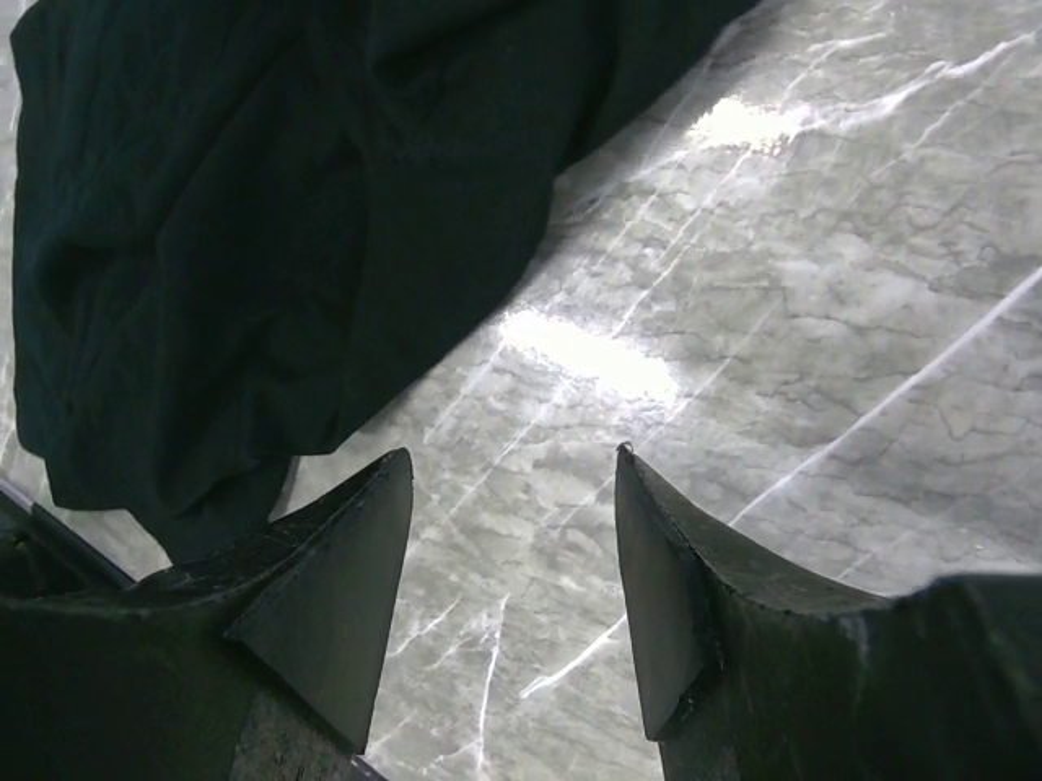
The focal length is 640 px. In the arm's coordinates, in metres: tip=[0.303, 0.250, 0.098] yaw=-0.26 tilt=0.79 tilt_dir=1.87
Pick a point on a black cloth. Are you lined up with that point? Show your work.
Black cloth: at (280, 199)
Where the gripper would land if it went straight down: (637, 392)
Gap right in the picture: about -0.136 m
Gap up in the picture: about 0.067 m
Picture right, in the arm's axes = (cos(yaw), sin(yaw)) = (cos(-0.26), sin(-0.26)) = (0.966, -0.257)
Picture up, in the arm's axes = (-sin(yaw), cos(yaw)) = (0.257, 0.966)
Move = gap right * picture right + gap up * picture up = -0.136 * (0.966, -0.257) + 0.067 * (0.257, 0.966) = (-0.114, 0.100) m
New position = tip + move = (0.303, 0.250) + (-0.114, 0.100) = (0.189, 0.350) m
Length of the move = sqrt((-0.114)^2 + 0.100^2) = 0.152 m
Lined up (within 0.02 m)? 0.152 >= 0.02, so no
